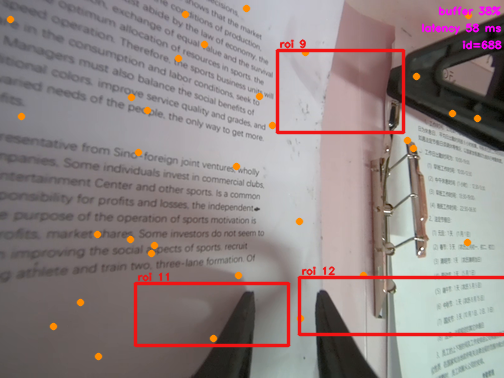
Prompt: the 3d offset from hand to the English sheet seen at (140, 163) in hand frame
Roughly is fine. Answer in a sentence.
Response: I can touch the English sheet seen at (140, 163) with my fingertips by moving 54mm to the left, 58mm up and 17mm forward.

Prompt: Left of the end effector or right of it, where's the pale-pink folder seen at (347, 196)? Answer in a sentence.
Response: To grasp the pale-pink folder seen at (347, 196), the jaws have to slide right.

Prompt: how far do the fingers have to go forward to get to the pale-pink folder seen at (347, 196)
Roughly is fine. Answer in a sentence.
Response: The along-axis distance from the fingertips to the pale-pink folder seen at (347, 196) works out to 54mm.

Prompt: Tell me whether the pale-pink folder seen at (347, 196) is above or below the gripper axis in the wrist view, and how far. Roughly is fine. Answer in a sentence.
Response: In the tool frame, the up-or-down offset from the tool line to the pale-pink folder seen at (347, 196) is 22mm up.

